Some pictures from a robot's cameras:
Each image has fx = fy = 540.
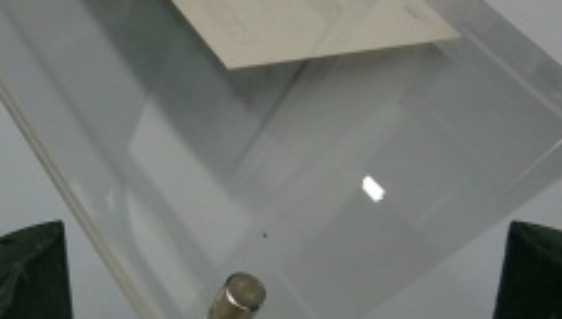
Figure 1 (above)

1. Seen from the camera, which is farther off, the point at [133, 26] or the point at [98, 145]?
The point at [133, 26]
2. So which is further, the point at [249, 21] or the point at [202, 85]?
The point at [249, 21]
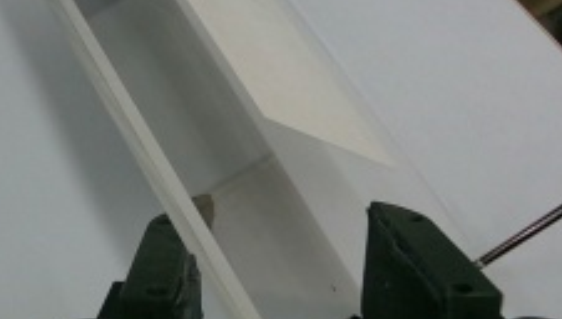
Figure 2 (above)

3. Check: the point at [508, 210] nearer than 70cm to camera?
Yes
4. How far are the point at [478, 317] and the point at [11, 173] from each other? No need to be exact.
20cm
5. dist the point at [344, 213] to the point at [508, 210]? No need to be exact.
11cm
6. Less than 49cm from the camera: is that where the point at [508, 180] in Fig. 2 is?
Yes
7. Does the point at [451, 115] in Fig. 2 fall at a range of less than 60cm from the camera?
Yes
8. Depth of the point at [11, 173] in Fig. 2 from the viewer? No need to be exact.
22cm
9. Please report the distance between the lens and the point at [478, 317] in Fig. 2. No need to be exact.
7cm
